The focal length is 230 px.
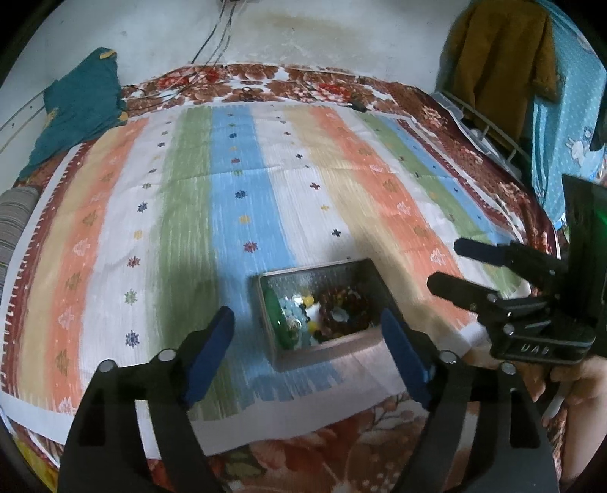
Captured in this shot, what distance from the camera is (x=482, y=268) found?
399 millimetres

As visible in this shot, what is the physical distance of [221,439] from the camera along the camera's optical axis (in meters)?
0.149

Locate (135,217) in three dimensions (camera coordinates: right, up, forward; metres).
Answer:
(-0.299, 0.057, 0.323)

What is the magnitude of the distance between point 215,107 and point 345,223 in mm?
583

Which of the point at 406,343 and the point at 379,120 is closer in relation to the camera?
the point at 406,343

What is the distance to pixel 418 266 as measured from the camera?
0.378 m

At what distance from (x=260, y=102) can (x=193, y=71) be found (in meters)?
0.420

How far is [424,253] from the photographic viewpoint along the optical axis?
1.311 feet

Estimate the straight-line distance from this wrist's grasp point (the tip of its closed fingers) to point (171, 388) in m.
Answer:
0.088

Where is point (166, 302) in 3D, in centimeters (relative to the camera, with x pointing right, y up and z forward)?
(-18.2, -6.8, 25.6)

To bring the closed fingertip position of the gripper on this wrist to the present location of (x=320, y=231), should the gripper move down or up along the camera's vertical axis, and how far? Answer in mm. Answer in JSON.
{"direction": "up", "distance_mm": 66}

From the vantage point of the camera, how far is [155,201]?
350mm

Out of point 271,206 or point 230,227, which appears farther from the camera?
point 271,206

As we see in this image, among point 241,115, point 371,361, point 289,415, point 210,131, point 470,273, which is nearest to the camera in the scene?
point 289,415

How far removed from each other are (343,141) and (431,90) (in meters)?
1.049

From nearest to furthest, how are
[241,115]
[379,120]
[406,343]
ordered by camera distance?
[406,343] < [241,115] < [379,120]

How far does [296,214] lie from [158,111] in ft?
2.132

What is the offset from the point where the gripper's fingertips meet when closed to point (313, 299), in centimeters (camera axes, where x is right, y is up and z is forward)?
(0.8, -3.0, 17.4)

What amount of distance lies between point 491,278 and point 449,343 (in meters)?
0.245

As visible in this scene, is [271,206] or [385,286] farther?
[271,206]

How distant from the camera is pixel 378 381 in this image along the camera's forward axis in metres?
0.223

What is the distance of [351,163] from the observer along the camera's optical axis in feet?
1.714

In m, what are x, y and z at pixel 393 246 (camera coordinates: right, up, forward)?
(0.152, 0.007, 0.395)

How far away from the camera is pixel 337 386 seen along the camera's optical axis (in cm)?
22.1

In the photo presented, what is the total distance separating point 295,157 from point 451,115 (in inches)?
41.90

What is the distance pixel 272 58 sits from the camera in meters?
0.772

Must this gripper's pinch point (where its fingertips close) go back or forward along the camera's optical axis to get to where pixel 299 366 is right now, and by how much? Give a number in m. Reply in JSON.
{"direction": "forward", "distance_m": 0.105}
